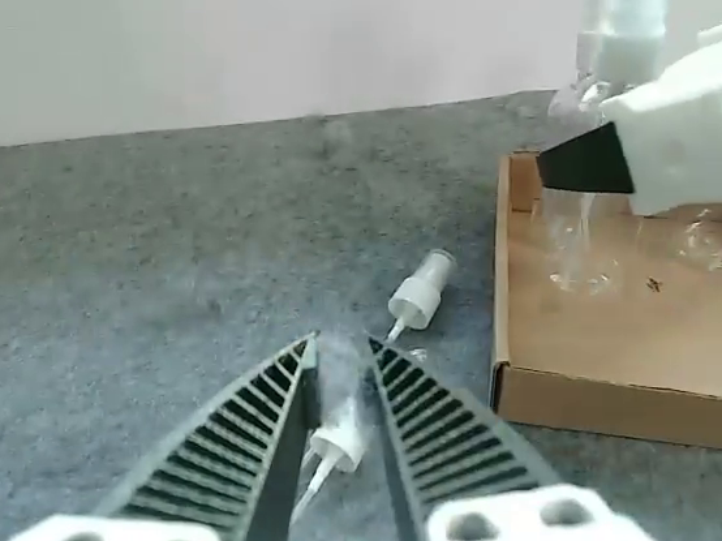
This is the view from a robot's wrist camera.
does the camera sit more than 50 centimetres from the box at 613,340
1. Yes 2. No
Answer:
2
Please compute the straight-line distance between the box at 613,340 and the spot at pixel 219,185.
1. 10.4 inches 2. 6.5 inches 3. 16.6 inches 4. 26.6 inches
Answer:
1
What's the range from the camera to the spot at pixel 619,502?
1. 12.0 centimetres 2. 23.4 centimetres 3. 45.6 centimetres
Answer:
2
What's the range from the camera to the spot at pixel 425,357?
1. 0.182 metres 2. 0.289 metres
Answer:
2
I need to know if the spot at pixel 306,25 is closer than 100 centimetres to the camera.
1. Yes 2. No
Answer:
1
